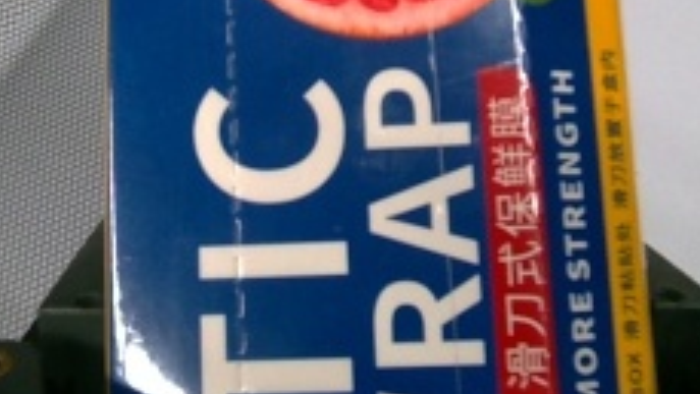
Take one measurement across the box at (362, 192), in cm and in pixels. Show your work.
Actual size ≈ 5.5 cm
Opposite edges: (111, 192), (634, 192)
Size in pixels = 634 - 111 = 523 px
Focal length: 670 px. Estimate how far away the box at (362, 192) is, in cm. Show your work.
Distance = focal length · actual size / size in pixels = 670 · 5.5 / 523 = 7.0 cm
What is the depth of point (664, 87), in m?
0.28
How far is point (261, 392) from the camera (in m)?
0.07
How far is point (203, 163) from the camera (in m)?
0.07
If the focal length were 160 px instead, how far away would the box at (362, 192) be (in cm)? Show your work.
Distance = focal length · actual size / size in pixels = 160 · 5.5 / 523 = 1.7 cm
